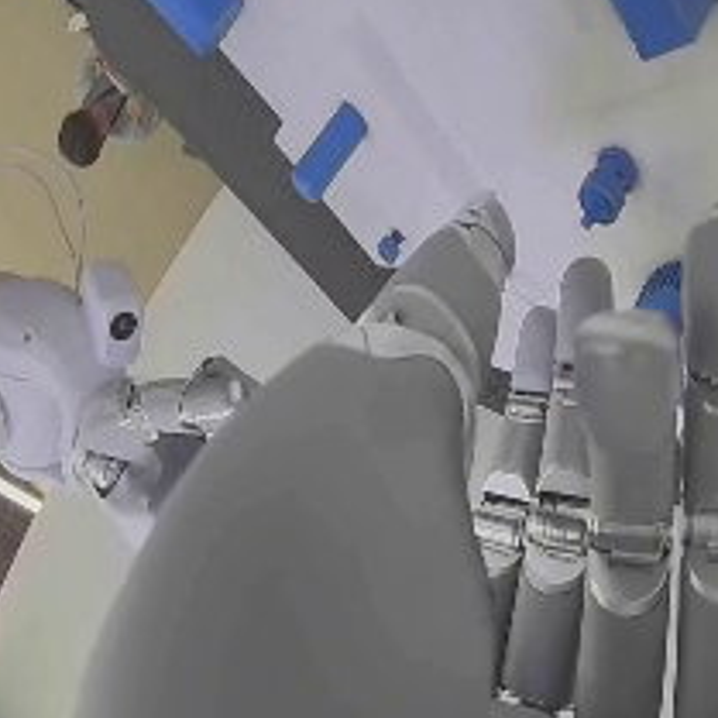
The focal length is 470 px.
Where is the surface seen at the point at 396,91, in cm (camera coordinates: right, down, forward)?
(1.3, -8.6, 17.7)

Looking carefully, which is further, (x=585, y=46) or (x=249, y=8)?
(x=249, y=8)

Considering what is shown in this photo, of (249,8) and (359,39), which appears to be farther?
(249,8)

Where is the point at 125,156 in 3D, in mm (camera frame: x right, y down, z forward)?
(-1314, -923, 2411)

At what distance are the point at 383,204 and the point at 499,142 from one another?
111 mm

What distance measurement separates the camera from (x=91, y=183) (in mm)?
2342

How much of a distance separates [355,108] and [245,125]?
24.3 centimetres

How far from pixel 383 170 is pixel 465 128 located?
0.220 ft

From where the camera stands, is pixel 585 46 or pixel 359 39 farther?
pixel 359 39

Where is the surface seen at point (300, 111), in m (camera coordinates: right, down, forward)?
(-0.034, -0.109, 0.248)

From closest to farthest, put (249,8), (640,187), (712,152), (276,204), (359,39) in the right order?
(712,152)
(640,187)
(359,39)
(249,8)
(276,204)

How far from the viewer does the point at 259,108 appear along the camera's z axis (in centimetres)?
34.7

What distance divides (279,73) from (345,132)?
84 mm

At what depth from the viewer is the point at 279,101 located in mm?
278

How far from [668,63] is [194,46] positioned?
0.701ft

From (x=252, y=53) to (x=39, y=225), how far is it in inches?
97.67

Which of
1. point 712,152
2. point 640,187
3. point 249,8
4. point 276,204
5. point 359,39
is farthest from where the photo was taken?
point 276,204

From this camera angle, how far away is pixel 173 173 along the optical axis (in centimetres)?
245.0

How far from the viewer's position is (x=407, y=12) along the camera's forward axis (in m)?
0.142

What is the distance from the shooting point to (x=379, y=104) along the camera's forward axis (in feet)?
0.616

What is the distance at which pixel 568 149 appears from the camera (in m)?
0.134

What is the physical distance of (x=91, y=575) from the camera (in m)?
1.240

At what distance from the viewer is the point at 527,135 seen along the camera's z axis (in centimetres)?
14.5
